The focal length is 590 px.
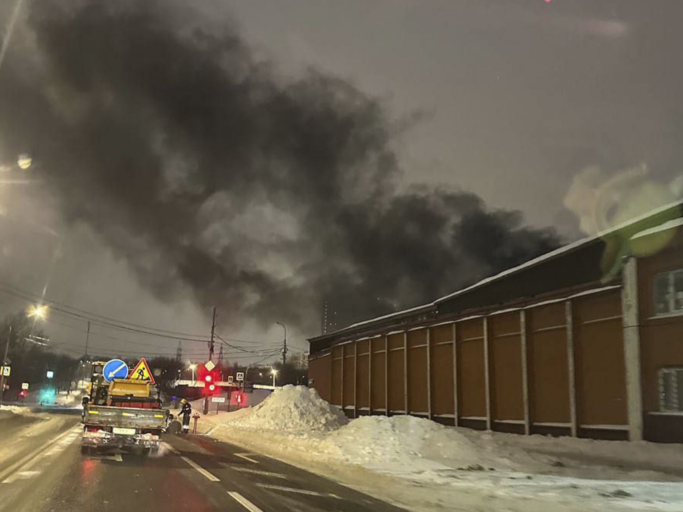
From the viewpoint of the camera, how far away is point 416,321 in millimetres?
27945

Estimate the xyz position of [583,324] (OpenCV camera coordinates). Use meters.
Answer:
(6.97, 1.97, 16.95)

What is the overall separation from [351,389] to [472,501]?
2495 cm

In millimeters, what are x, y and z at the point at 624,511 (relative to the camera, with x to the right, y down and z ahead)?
(3873, 3499, 8040)

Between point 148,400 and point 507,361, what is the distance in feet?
38.8

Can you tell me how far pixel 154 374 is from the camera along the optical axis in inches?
1025

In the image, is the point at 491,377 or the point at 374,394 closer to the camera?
the point at 491,377

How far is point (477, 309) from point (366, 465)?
9619 millimetres

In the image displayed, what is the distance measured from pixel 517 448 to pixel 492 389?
560cm

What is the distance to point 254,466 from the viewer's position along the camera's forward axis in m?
14.3

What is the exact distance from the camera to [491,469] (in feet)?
42.4

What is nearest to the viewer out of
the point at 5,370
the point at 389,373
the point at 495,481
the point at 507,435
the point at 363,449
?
the point at 495,481

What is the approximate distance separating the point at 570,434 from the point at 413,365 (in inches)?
407

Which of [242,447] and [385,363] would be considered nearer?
[242,447]

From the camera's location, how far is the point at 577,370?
16953 mm

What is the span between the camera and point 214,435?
1052 inches

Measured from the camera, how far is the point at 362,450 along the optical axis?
15751mm

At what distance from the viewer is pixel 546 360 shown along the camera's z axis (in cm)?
1834

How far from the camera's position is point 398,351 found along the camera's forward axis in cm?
2824

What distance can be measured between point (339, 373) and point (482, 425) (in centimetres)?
1618

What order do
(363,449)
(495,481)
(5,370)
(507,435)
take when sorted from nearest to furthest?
(495,481) < (363,449) < (507,435) < (5,370)

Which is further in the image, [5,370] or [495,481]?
[5,370]

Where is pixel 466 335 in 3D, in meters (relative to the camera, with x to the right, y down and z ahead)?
(4.85, 3.09, 22.75)
